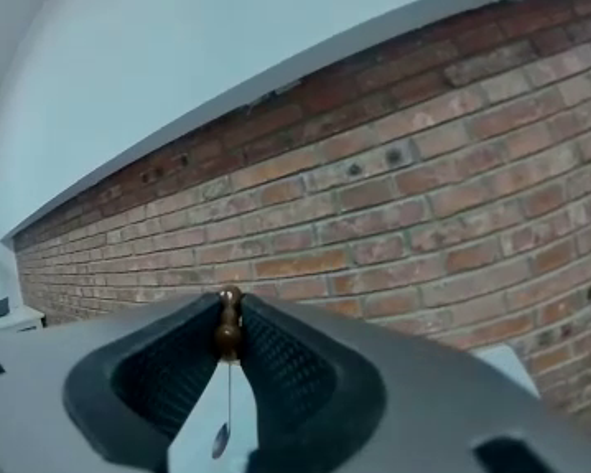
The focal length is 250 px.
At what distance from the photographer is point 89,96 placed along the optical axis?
568 millimetres

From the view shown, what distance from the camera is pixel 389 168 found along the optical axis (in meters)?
0.50

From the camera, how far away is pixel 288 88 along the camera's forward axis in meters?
0.52

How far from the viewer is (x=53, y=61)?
0.64 metres

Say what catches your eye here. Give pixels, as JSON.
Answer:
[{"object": "spoon", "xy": [221, 442]}]

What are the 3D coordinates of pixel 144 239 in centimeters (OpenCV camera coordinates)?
(-51.0, 3.1, 75.4)

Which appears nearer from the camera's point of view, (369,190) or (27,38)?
(369,190)

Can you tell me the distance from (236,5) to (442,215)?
61.1 centimetres

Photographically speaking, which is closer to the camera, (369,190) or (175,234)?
(369,190)

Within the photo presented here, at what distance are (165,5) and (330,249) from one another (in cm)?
77.3

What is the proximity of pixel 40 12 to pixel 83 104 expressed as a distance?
1531mm

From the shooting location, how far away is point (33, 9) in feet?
2.16

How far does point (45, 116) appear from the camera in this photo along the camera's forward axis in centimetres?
70.9

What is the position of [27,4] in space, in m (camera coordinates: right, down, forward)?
(-1.886, -1.629, 0.589)

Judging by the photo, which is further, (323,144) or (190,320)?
(323,144)

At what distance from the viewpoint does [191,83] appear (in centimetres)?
44.3

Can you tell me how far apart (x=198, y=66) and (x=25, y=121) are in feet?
4.89

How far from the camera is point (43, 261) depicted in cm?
115.7
